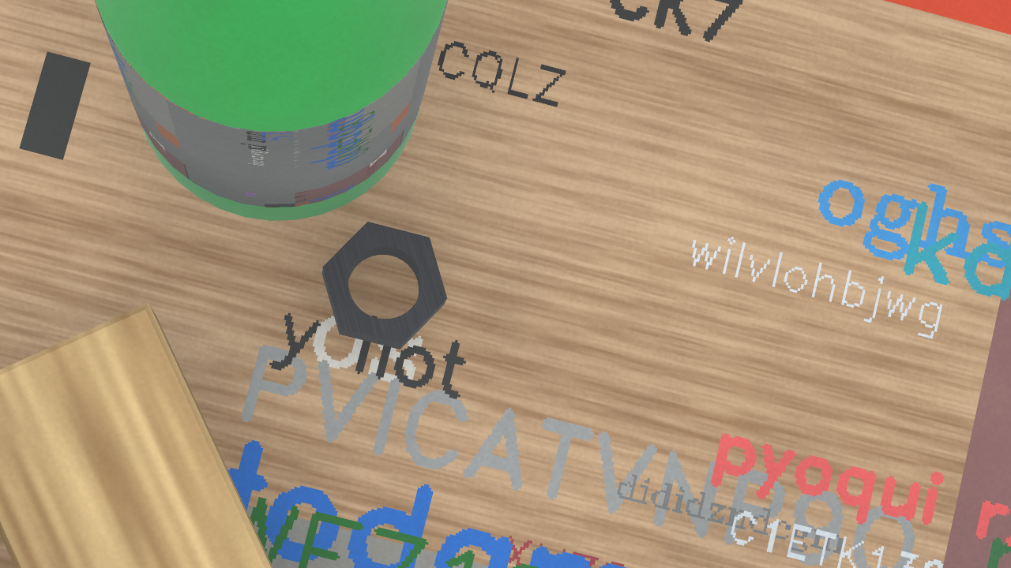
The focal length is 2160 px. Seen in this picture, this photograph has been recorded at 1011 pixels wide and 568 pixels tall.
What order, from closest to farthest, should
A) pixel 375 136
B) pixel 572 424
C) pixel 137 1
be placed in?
pixel 137 1 < pixel 375 136 < pixel 572 424

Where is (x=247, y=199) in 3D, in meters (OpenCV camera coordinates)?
(-0.043, -0.014, 0.364)

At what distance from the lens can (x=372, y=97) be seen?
30.3 centimetres

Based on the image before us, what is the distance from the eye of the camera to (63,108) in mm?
383

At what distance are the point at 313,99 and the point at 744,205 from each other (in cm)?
12.3

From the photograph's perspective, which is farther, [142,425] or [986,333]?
[986,333]

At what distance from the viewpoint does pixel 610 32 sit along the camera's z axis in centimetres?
39.4

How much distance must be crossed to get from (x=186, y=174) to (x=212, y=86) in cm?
7.8

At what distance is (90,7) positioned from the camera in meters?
0.386

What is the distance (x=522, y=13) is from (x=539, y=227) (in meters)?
0.039

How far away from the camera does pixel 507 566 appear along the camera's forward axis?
380mm

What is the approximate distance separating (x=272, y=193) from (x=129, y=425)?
0.147 ft

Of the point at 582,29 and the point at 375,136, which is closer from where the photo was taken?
the point at 375,136

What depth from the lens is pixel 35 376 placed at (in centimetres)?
35.4

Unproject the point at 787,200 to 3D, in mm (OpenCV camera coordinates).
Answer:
(51, -15, 393)

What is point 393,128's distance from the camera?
34.3 cm

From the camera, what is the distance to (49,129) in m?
0.382
